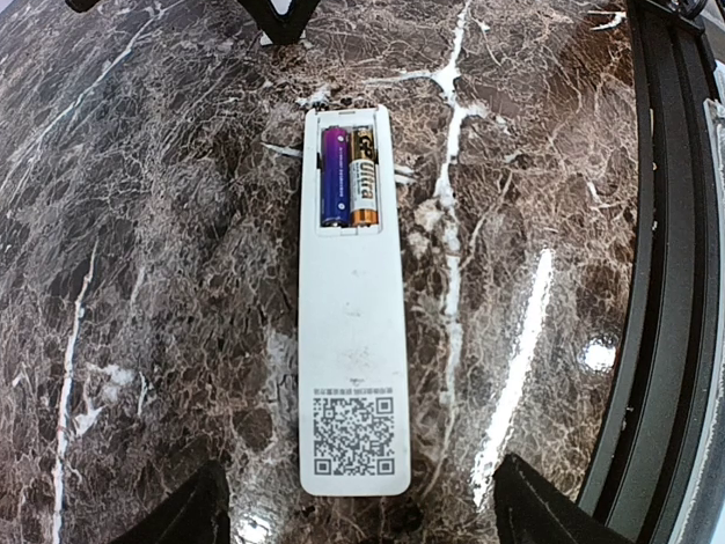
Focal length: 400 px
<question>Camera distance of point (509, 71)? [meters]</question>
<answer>0.190</answer>
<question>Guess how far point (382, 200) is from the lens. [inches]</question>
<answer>5.6</answer>
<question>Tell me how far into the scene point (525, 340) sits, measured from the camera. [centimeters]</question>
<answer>14.5</answer>
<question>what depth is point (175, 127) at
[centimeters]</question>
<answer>18.6</answer>
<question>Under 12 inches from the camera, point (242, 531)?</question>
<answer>yes</answer>
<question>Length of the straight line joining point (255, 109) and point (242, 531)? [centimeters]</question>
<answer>19.3</answer>
